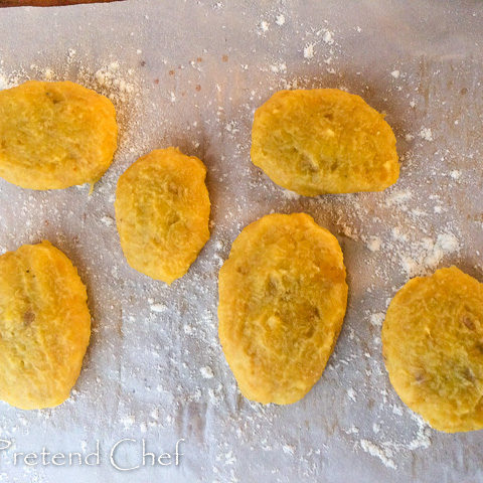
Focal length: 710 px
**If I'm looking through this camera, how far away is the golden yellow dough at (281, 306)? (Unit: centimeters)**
35.2

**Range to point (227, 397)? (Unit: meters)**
0.374

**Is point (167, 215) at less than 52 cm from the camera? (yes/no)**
yes

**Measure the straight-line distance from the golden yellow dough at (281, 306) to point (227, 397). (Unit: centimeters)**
6.1

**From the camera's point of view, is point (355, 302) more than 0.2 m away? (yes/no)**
yes

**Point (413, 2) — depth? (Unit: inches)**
14.4

